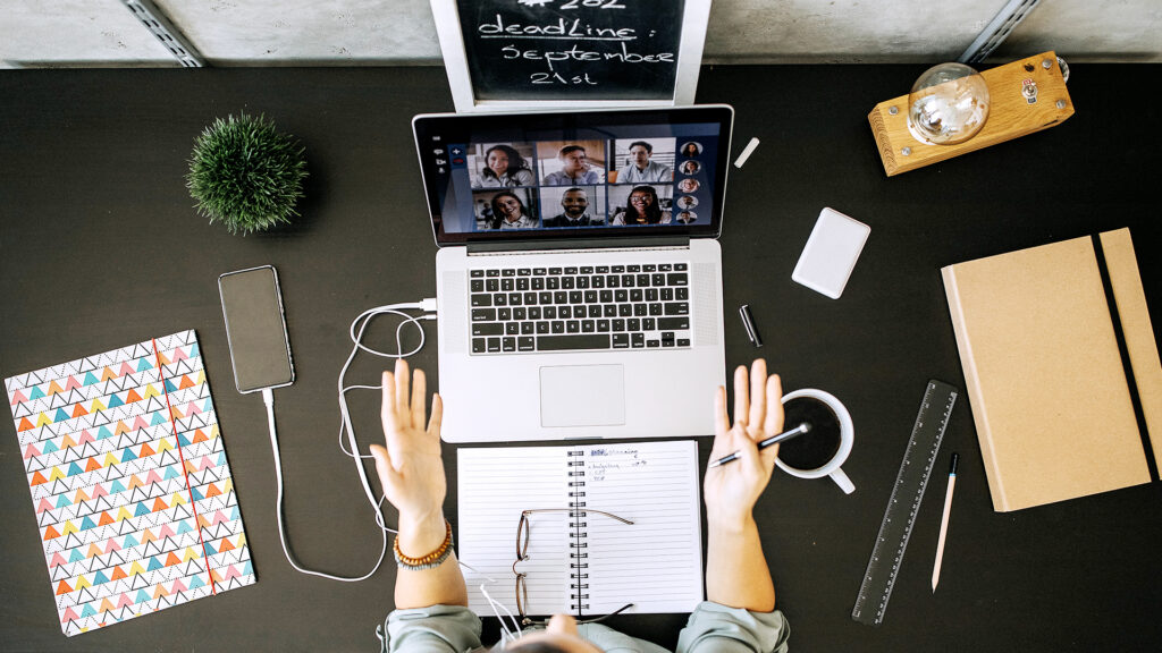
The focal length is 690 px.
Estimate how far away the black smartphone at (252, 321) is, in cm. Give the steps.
Edge pixels: (245, 269), (267, 388)
Real size across the line of sight ≈ 20.2 cm
Size in pixels = √((267 - 245)² + (388 - 269)²) = 121 px
Depth = focal length × real size / size in pixels = 690 × 20.2 / 121 = 115.2 cm
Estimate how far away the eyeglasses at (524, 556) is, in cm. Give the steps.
Edge pixels: (516, 603), (633, 604)
Real size across the line of sight ≈ 18.7 cm
Size in pixels = √((633 - 516)² + (604 - 603)²) = 117 px
Depth = focal length × real size / size in pixels = 690 × 18.7 / 117 = 110.3 cm
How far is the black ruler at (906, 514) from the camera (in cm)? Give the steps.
Edge pixels: (944, 382), (864, 624)
Real size across the line of sight ≈ 40.8 cm
Size in pixels = √((944 - 864)² + (624 - 382)²) = 255 px
Depth = focal length × real size / size in pixels = 690 × 40.8 / 255 = 110.4 cm
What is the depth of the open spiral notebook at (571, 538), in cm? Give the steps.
Edge pixels: (458, 527), (701, 527)
Real size across the line of sight ≈ 39.1 cm
Size in pixels = 701 - 458 = 243 px
Depth = focal length × real size / size in pixels = 690 × 39.1 / 243 = 111.0 cm
